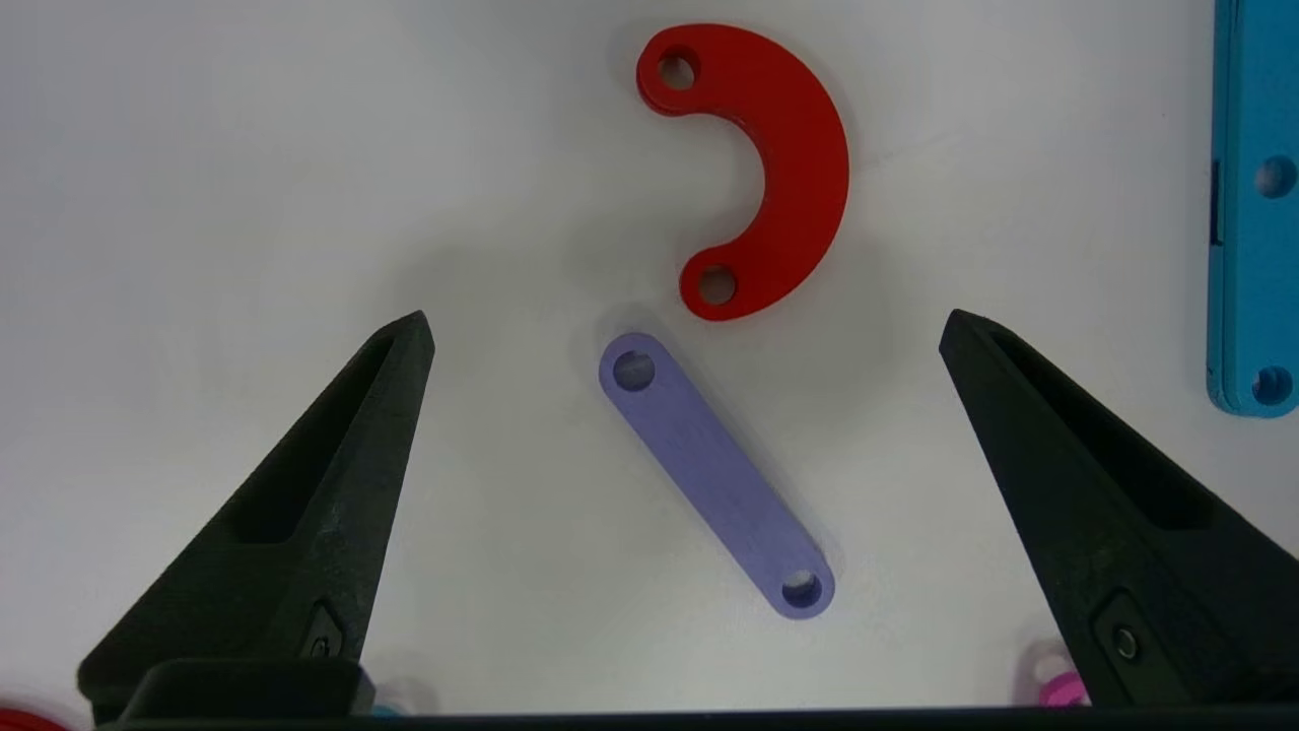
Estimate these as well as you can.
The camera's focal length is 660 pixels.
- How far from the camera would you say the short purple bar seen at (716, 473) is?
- The depth is 0.163 metres.
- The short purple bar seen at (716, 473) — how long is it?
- It measures roughly 0.088 metres.
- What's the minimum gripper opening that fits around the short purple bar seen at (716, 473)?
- 0.019 metres wide.
